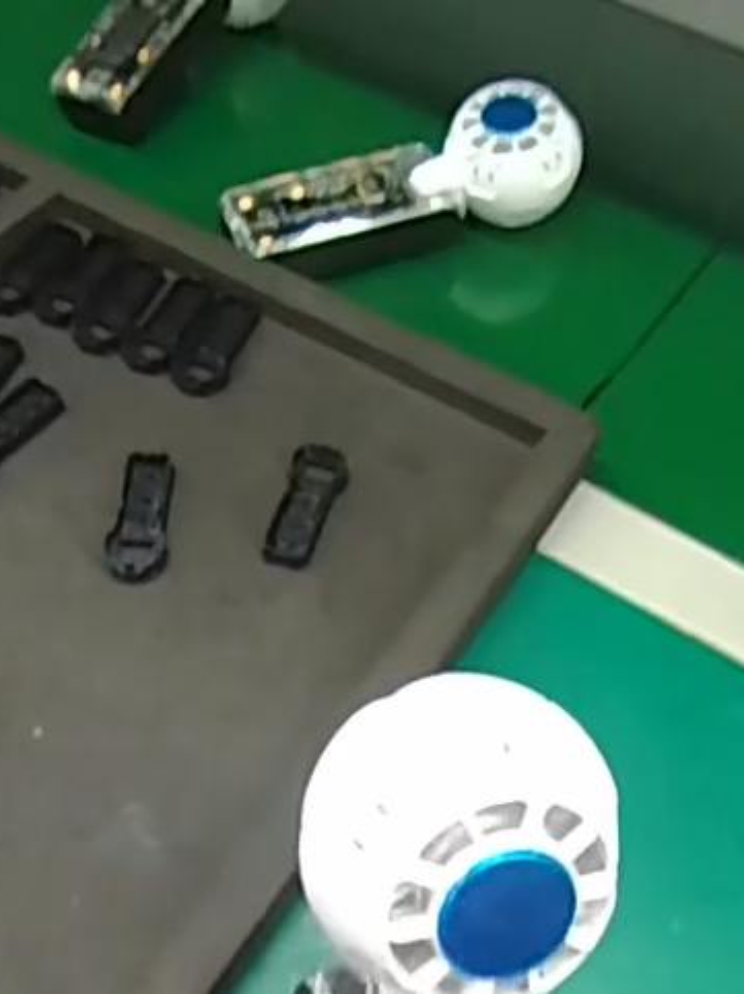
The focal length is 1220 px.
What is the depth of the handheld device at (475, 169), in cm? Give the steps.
Edge pixels: (247, 253), (578, 119)
True span: about 16.5 cm
Span in pixels = sqrt((578 - 247)^2 + (253 - 119)^2) = 357 px
Depth = focal length * true span / span in pixels = 1220 * 16.5 / 357 = 56.4 cm
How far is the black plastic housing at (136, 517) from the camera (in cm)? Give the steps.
Edge pixels: (143, 452), (132, 584)
True span: about 4.9 cm
Span in pixels = sqrt((143 - 132)^2 + (584 - 452)^2) = 132 px
Depth = focal length * true span / span in pixels = 1220 * 4.9 / 132 = 45.3 cm
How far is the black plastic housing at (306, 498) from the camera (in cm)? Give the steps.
Edge pixels: (328, 445), (287, 567)
True span: about 4.8 cm
Span in pixels = sqrt((328 - 287)^2 + (567 - 445)^2) = 129 px
Depth = focal length * true span / span in pixels = 1220 * 4.8 / 129 = 45.4 cm
